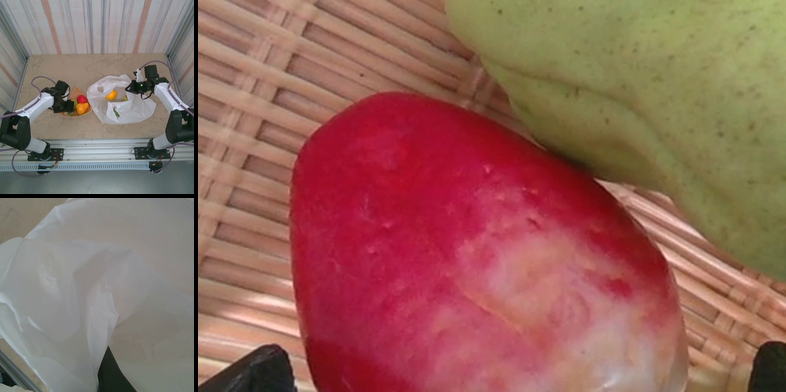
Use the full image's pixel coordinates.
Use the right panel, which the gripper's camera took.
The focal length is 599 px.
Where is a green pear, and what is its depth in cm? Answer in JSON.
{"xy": [704, 34], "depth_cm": 6.4}
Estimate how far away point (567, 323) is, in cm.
8.1
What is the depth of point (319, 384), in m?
0.09
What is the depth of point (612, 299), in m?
0.08
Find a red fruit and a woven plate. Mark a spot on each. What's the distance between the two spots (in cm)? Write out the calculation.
Red fruit: at (482, 317), depth: about 8.0 cm
Woven plate: at (244, 34), depth: about 10.5 cm
Offset across the image: about 6.1 cm
Depth offset = 10.5 - 8.0 = 2.5 cm
Total distance = sqrt(offset across the image^2 + depth offset^2) = sqrt(6.1^2 + 2.5^2) = 6.6 cm
